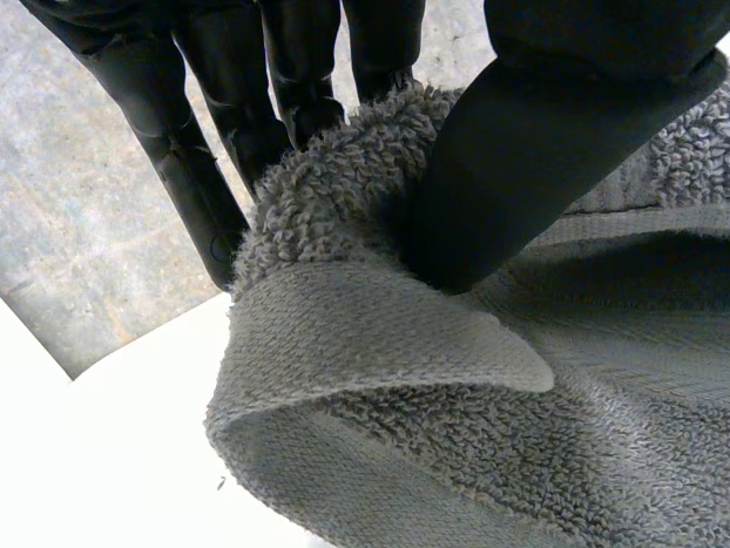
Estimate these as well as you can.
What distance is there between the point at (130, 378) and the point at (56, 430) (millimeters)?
85 millimeters
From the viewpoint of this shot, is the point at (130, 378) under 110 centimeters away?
yes
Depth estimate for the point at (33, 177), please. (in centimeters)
Depth: 56 centimeters.
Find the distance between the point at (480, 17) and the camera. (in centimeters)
Estimated at 66 centimeters.
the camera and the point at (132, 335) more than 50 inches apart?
no
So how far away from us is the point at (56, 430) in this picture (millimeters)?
486 millimeters from the camera.
